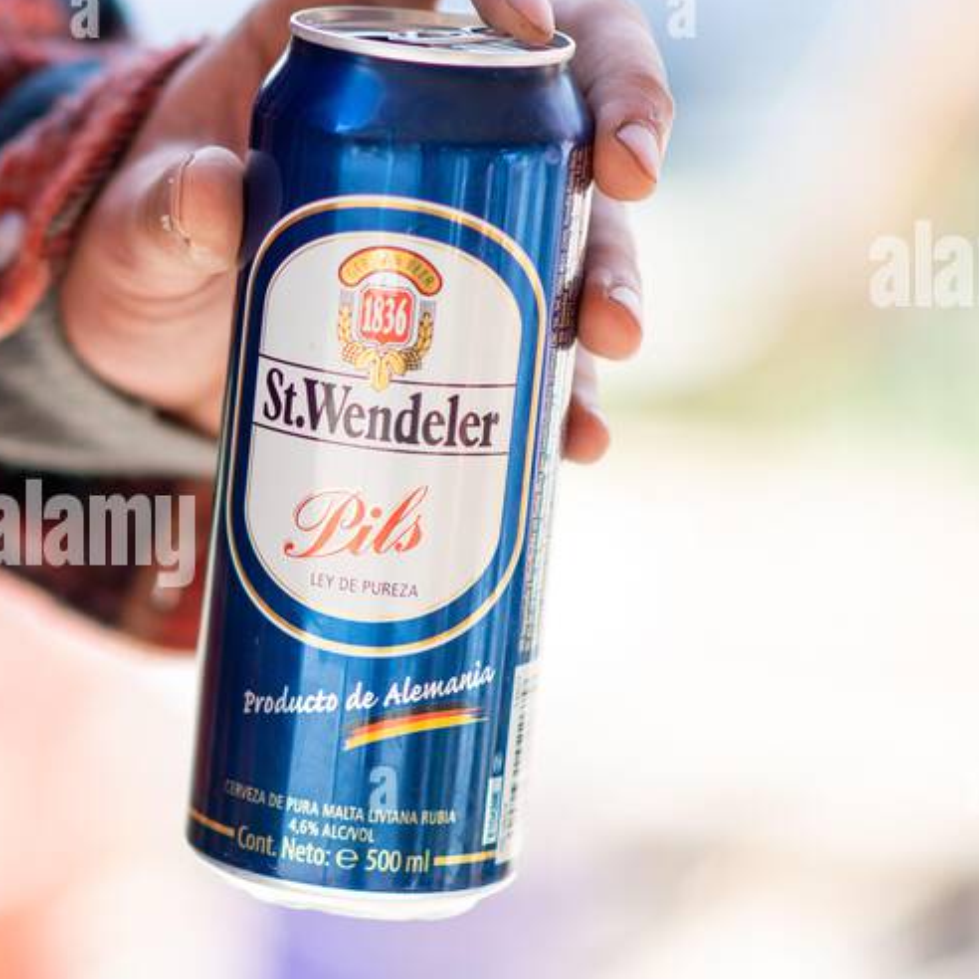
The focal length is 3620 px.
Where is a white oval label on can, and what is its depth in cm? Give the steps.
Position in the image: (381, 422)
Edges: (365, 619), (396, 231)
Apparent size = sqrt((396 - 365)**2 + (619 - 231)**2) = 389 px
Real size ~ 7.3 cm
Depth = focal length * real size / apparent size = 3620 * 7.3 / 389 = 67.9 cm
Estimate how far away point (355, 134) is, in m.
0.669
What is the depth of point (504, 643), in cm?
69.5
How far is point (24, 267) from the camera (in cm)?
75.2
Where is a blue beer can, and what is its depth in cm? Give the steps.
Position in the image: (389, 464)
Edges: (343, 906), (434, 12)
Apparent size = sqrt((434 - 343)**2 + (906 - 12)**2) = 899 px
Real size ~ 16.9 cm
Depth = focal length * real size / apparent size = 3620 * 16.9 / 899 = 68.1 cm
